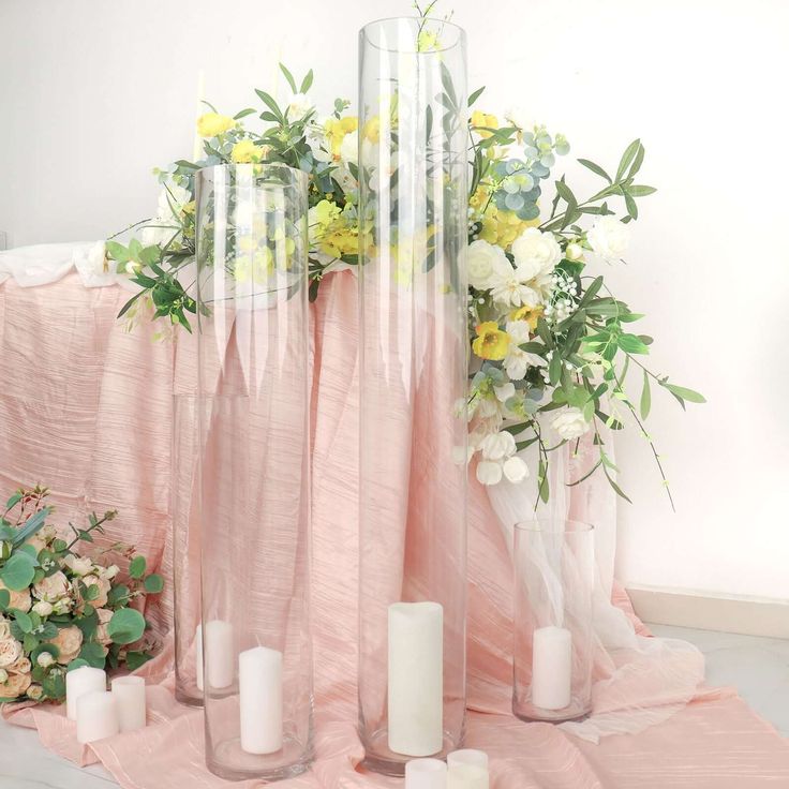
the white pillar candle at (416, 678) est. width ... 7 cm
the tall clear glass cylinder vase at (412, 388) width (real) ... 14 cm
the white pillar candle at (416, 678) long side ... 21 cm
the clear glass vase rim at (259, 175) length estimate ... 14 cm
